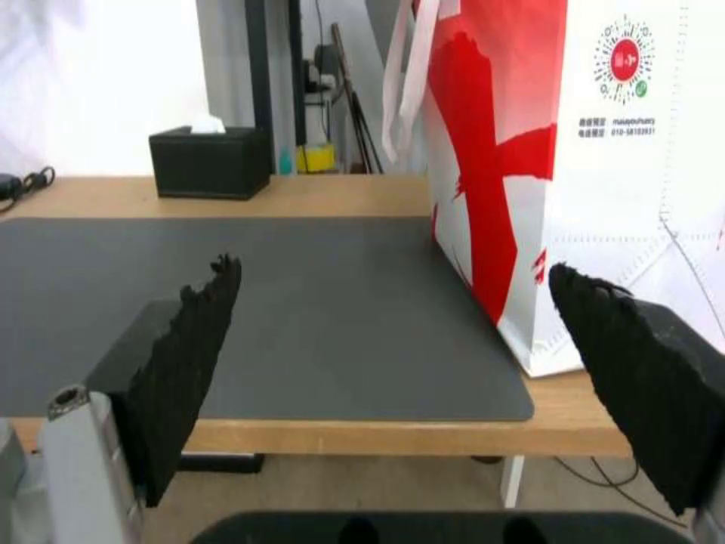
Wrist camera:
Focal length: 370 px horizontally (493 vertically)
Q: Tell me the distance from the viewpoint to pixel (x=100, y=408). Measure in metres.
A: 0.06 m.
Q: What's the distance from my viewpoint to pixel (x=77, y=506)? Measure in metres.
A: 0.05 m.
Q: Where along the depth axis is pixel (x=242, y=108), counting from the camera? Measure in metres.
A: 1.04 m.
Q: Range to pixel (x=486, y=162)? Measure in metres.
A: 0.32 m.
Q: In this photo, does pixel (x=266, y=137) lie less than 0.6 m from the point the shot was taken from? (yes/no)
A: No.
Q: Where along the depth axis is pixel (x=448, y=195), counting from the camera? Measure in metres.
A: 0.38 m.
Q: distance from camera to pixel (x=465, y=489)? Measure in metres.
A: 1.24 m.
Q: Find the distance between pixel (x=100, y=408) and pixel (x=266, y=137). Measure in metres.
A: 0.80 m.
